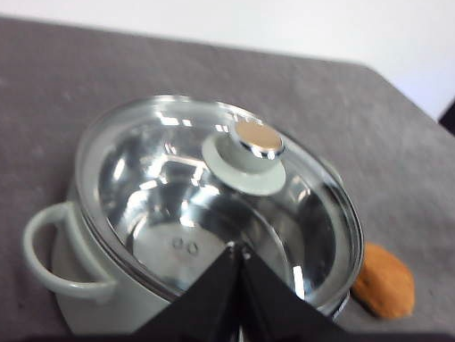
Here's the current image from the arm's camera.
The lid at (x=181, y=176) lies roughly 0.276 m from the fingertips.
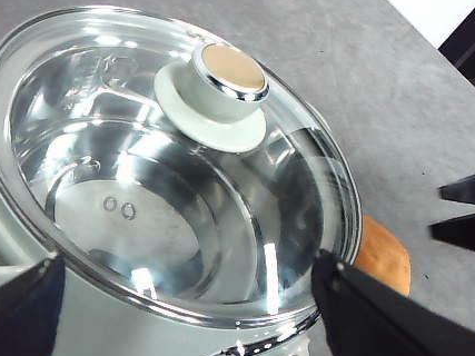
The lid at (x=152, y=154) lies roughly 0.269 m from the fingertips.
